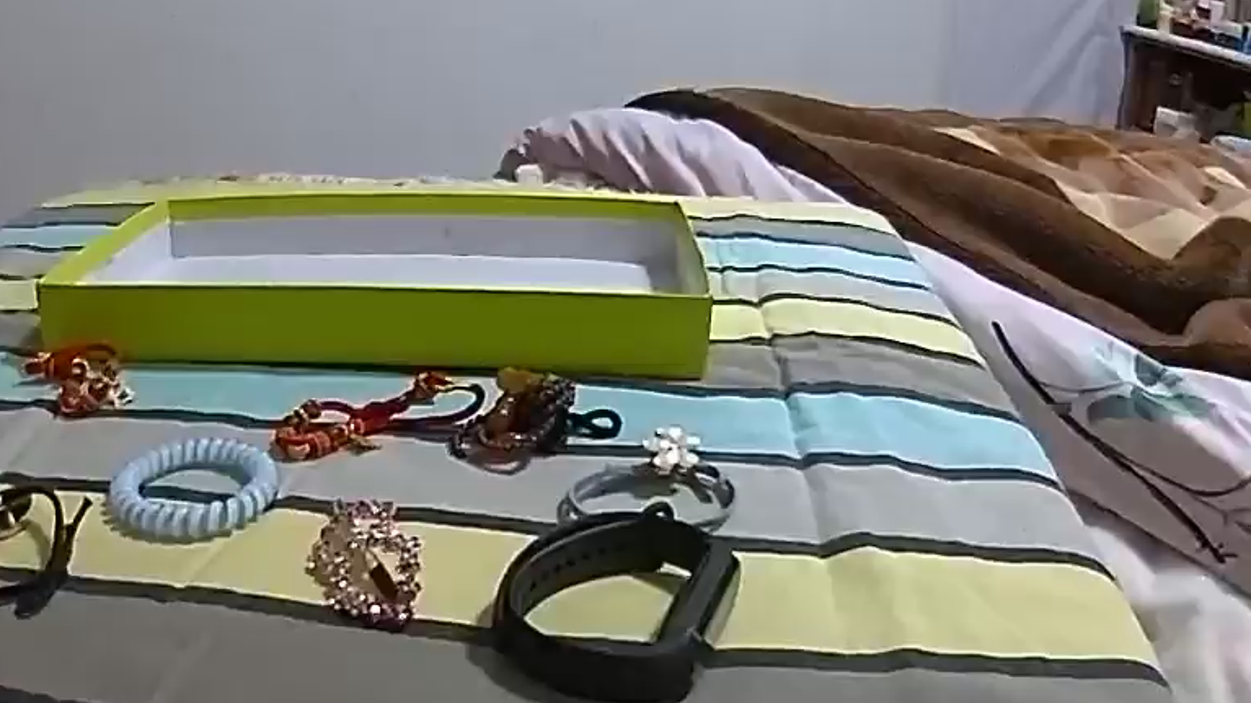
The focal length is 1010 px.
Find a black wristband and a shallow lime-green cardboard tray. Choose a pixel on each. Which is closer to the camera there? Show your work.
Black wristband: at (615, 669), depth: about 22.4 cm
Shallow lime-green cardboard tray: at (181, 315), depth: about 38.1 cm
Depths: 22.4 < 38.1
Closer: black wristband
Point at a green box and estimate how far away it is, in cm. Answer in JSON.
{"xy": [434, 300], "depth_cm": 37.2}
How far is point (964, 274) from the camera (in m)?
0.612
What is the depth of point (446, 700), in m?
0.225
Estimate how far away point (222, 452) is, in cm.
31.6
